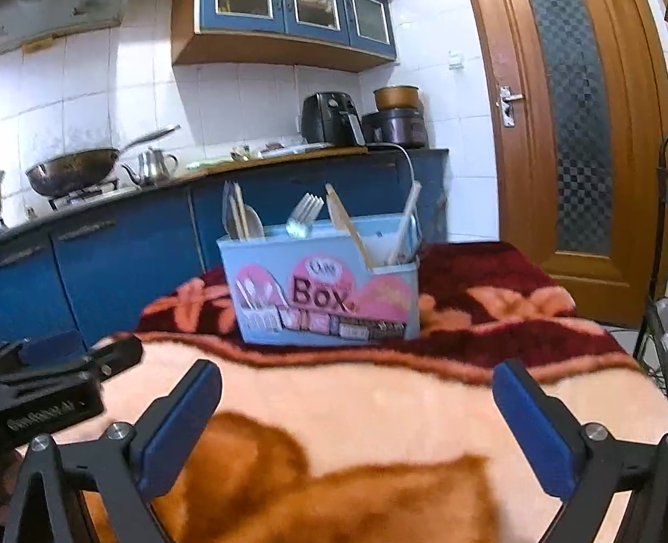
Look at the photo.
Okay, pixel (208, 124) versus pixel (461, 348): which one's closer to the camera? Pixel (461, 348).
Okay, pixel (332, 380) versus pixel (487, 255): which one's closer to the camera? Pixel (332, 380).
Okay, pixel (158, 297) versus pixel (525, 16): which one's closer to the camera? Pixel (158, 297).
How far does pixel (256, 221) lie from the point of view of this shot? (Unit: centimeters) About 34.6cm.
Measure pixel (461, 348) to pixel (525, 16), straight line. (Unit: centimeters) About 146.3cm.
